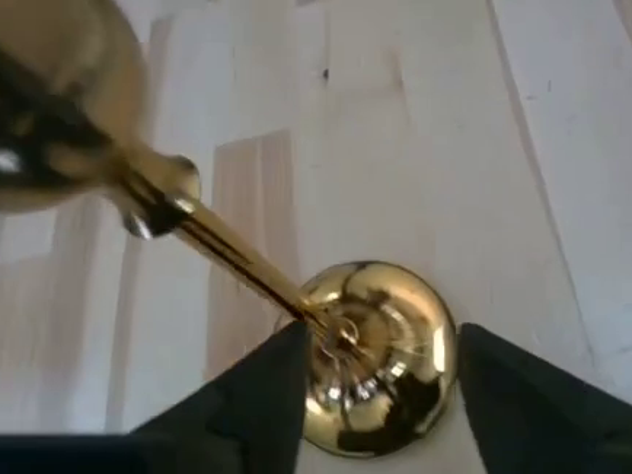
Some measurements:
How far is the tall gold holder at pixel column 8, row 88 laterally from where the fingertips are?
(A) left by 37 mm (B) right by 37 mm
A
